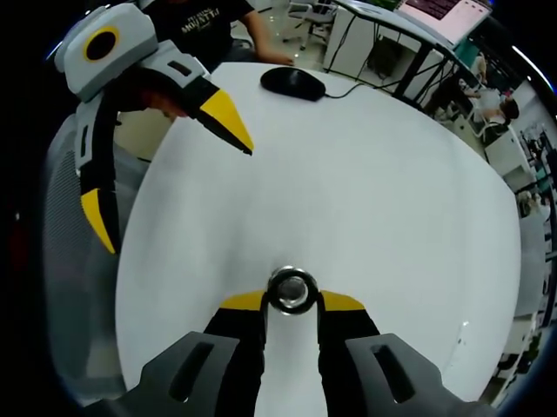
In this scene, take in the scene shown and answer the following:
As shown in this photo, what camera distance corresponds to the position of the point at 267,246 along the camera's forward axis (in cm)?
19.6

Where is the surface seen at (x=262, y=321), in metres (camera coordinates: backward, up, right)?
(-0.075, -0.050, -0.011)

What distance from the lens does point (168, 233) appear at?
19.1 centimetres

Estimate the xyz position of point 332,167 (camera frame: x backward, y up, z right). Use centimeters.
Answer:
(-22.8, 5.9, 6.0)

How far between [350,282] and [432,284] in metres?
0.15

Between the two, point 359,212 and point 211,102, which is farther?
point 359,212

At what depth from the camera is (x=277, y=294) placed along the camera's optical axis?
4.88 inches

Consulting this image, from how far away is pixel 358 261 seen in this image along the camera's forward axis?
0.20 meters

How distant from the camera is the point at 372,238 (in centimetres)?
20.6

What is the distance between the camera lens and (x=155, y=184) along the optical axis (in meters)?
0.21

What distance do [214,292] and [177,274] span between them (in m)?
0.05

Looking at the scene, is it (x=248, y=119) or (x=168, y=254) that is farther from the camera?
(x=248, y=119)

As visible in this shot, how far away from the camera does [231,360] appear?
0.04 m

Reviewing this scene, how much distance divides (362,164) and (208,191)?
204 mm

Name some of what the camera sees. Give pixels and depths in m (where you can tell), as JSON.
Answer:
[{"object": "large washer", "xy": [291, 289]}, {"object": "black mouse", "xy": [293, 82], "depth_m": 0.244}]

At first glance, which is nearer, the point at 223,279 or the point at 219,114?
the point at 219,114

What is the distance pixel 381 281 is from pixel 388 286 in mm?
14

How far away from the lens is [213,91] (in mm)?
100
